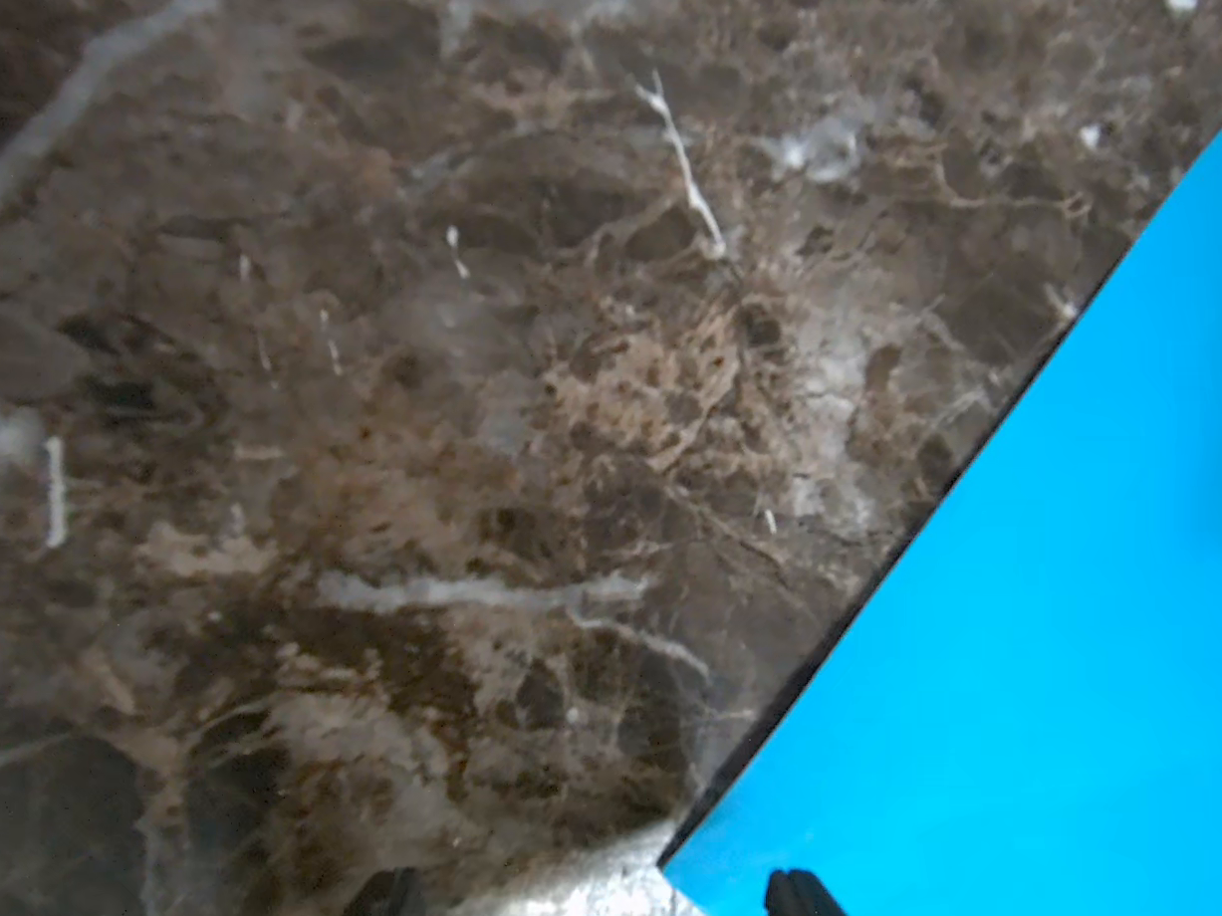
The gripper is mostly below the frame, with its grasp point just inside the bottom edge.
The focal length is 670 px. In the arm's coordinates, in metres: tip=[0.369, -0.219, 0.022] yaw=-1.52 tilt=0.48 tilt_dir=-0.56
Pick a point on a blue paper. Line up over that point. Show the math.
Blue paper: pixel (1053, 775)
Spot straight below the gripper: (571, 860)
Offset right in the picture: about 0.098 m
Offset up in the picture: about 0.002 m
Picture right, in the arm's axes = (cos(yaw), sin(yaw)) = (cos(-1.52), sin(-1.52)) = (0.051, -0.999)
Picture up, in the arm's axes = (-sin(yaw), cos(yaw)) = (0.999, 0.051)
Move = offset right * picture right + offset up * picture up = 0.098 * (0.051, -0.999) + 0.002 * (0.999, 0.051) = (0.007, -0.098) m
New position = tip + move = (0.369, -0.219) + (0.007, -0.098) = (0.376, -0.317) m
Distance to move = sqrt(0.007^2 + (-0.098)^2) = 0.098 m
Lined up before the move (within 0.02 m)? 0.098 >= 0.02, so no
